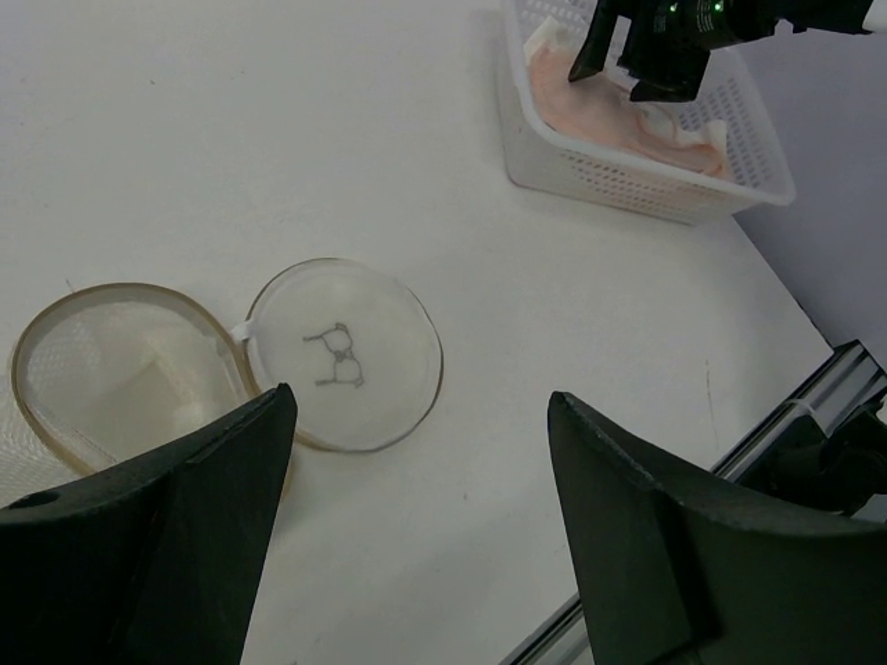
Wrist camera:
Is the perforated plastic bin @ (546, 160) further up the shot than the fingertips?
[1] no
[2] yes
2
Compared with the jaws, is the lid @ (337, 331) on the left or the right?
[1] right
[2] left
2
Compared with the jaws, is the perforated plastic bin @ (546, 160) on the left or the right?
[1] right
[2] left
1
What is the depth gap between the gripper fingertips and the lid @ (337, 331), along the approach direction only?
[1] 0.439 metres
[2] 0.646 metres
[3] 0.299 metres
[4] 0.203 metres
4
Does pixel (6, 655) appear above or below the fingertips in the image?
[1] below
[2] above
1
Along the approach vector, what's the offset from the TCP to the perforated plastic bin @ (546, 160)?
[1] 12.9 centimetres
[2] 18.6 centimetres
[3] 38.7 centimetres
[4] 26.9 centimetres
3
